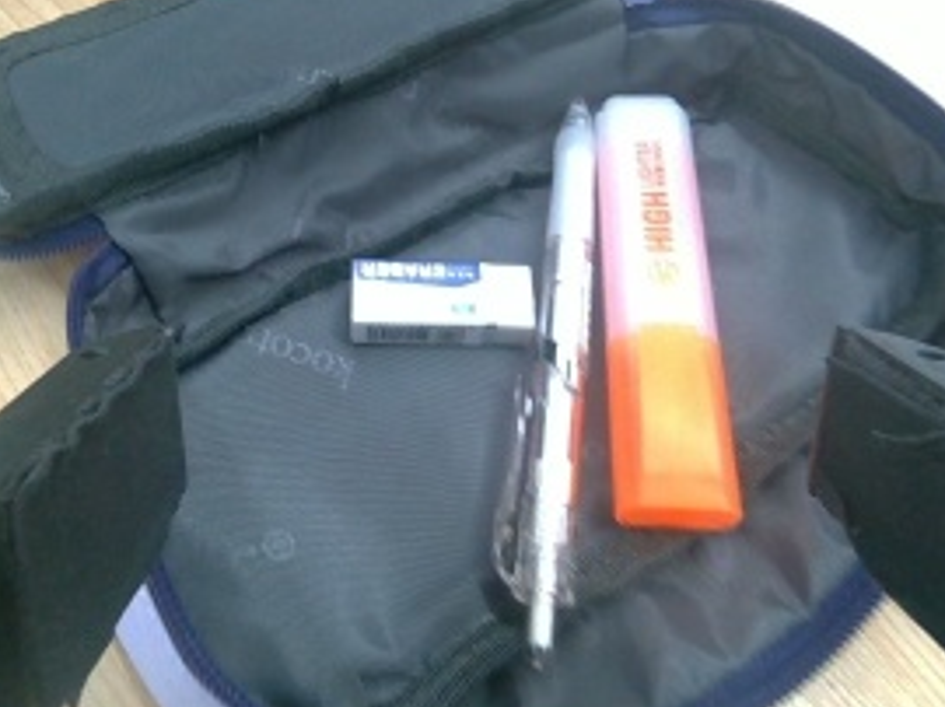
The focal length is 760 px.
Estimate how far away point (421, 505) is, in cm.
16.2
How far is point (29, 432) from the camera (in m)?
0.069
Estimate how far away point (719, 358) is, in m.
0.165
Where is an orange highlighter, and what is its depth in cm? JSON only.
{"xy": [670, 372], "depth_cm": 16.0}
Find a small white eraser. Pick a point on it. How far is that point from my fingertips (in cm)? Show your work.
Where the fingertips would meet: pixel (489, 362), depth ~ 11.2 cm
Small white eraser: pixel (442, 302), depth ~ 18.0 cm
Forward = object depth - fingertip depth = 18.0 - 11.2 = 6.8 cm
Right of the fingertips ~ -0.6 cm
Down from the fingertips ~ -1.0 cm
Total distance = sqrt(forward**2 + right**2 + down**2) = sqrt(6.8**2 + (-0.6)**2 + (-1.0)**2) = 6.9 cm
